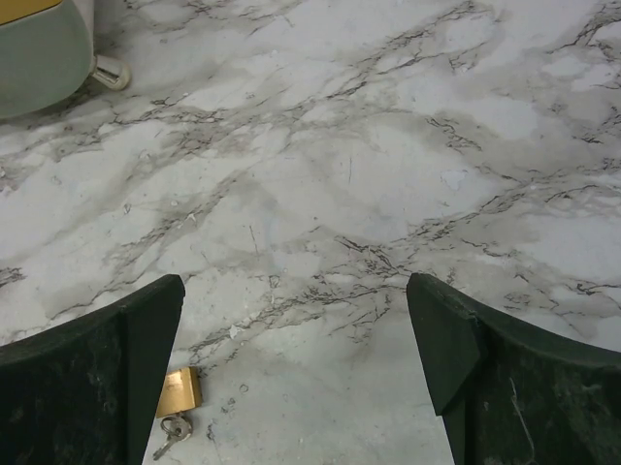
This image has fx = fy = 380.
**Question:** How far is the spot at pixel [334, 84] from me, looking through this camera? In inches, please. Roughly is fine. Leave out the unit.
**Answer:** 11

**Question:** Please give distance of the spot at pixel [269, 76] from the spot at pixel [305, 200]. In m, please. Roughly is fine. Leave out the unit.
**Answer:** 0.11

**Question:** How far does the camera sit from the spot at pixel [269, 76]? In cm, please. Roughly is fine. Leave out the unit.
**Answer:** 30

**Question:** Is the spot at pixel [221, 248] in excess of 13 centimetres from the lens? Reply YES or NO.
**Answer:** YES

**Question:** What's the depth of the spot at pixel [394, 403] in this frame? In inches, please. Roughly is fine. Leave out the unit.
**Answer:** 9

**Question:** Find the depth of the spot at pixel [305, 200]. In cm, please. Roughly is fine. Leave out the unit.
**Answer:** 27

